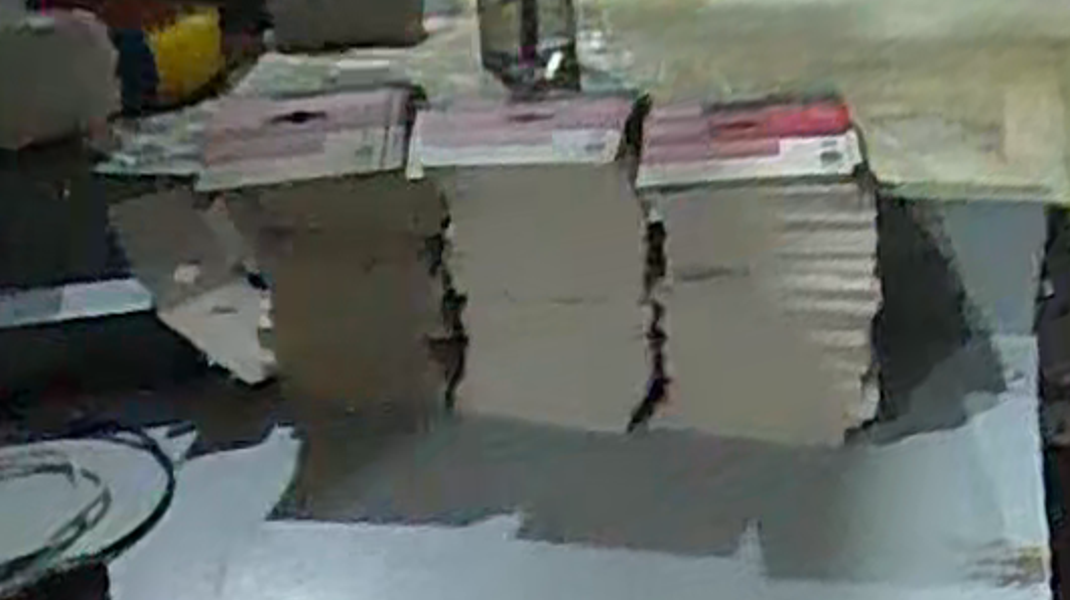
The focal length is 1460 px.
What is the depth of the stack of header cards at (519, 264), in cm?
79.5
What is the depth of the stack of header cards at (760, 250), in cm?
75.6
